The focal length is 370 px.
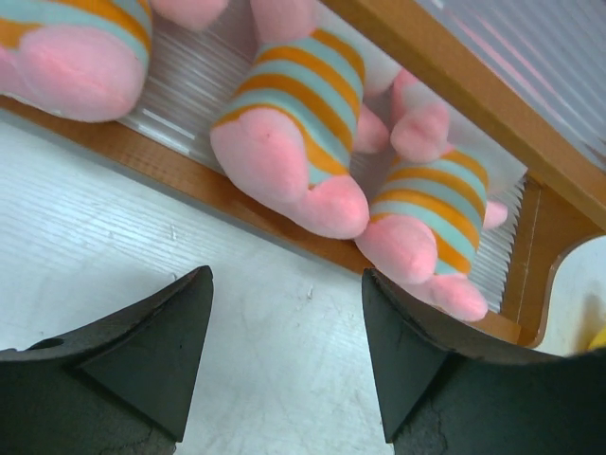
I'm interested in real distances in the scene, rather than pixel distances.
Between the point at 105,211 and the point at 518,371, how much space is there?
22.3cm

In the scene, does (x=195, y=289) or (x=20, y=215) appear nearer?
(x=195, y=289)

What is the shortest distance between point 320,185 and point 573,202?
115mm

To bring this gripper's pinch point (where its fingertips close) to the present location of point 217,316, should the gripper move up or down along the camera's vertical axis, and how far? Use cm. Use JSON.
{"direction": "down", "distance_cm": 3.7}

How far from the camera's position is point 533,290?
0.347 metres

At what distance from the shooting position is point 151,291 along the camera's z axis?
0.223 metres

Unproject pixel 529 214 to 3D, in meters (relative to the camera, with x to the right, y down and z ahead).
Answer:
(0.236, -0.017, 0.381)

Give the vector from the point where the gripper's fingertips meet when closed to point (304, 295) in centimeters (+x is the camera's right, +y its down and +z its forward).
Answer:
(0.7, 2.9, 12.1)

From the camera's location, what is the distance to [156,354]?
9.3 centimetres

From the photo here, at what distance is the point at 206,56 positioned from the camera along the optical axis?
241mm

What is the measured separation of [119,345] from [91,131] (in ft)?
0.514

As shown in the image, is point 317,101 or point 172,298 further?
point 317,101

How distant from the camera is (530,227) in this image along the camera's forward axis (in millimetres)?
375

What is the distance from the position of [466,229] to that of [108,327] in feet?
0.638

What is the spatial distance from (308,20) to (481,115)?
0.093 meters

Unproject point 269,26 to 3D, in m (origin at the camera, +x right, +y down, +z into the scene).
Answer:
(-0.015, -0.095, 0.171)

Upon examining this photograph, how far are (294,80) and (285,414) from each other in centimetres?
21.4

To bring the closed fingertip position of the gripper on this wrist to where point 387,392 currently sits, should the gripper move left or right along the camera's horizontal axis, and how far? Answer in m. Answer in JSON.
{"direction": "right", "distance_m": 0.030}

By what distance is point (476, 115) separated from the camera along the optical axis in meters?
0.134

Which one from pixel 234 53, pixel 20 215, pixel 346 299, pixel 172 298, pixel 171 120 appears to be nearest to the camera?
pixel 172 298

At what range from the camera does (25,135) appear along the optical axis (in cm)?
19.9

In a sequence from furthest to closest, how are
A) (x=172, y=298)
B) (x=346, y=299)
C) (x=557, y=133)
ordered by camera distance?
(x=346, y=299)
(x=557, y=133)
(x=172, y=298)

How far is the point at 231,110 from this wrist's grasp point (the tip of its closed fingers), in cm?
7.8

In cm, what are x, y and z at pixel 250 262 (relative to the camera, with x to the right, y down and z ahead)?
(-3.4, 2.1, 25.3)

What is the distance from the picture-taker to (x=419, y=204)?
0.684ft

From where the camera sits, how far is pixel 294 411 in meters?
0.259
